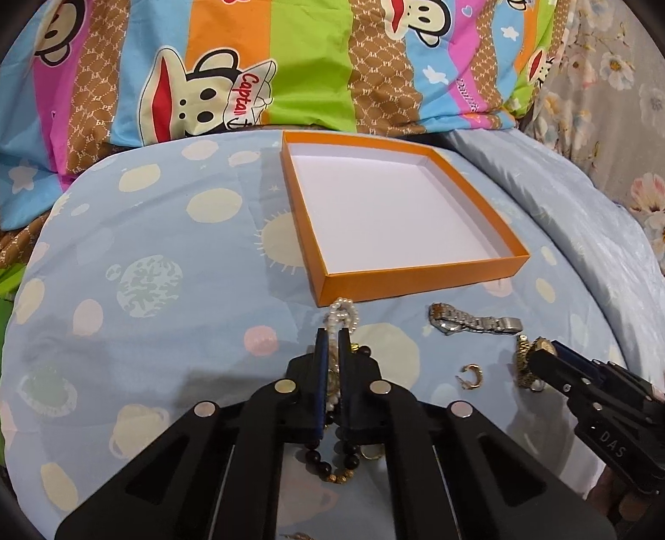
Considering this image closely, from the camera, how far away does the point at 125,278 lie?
0.143 meters

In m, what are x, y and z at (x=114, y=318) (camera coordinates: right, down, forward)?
(-0.141, 0.032, 0.124)

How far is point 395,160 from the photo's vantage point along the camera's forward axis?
32.2cm

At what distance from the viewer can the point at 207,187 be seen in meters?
0.218

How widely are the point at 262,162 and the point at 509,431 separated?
1.086 ft

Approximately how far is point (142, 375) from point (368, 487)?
0.443 feet

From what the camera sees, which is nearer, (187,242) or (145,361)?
(145,361)

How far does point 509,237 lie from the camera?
224mm

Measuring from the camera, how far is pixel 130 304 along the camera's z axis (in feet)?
0.436

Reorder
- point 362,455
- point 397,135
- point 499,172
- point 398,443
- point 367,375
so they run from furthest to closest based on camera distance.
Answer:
point 397,135, point 499,172, point 362,455, point 367,375, point 398,443

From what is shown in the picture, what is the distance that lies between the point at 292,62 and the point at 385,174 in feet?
0.805

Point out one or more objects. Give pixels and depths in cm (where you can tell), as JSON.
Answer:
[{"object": "gold hoop earring", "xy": [471, 376]}, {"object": "striped monkey-print quilt", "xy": [290, 55], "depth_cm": 30.4}, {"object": "silver watch", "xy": [474, 324], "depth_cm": 17.1}, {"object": "empty orange box", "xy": [422, 276], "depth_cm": 16.6}, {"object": "white pearl bracelet", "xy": [344, 312]}]

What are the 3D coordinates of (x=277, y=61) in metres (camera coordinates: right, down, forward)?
(-0.085, -0.321, 0.302)

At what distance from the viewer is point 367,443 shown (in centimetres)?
6.7

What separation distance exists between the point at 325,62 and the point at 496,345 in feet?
1.484

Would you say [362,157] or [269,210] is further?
[362,157]

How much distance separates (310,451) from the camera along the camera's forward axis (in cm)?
10.6

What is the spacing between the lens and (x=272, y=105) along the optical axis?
1.130 ft
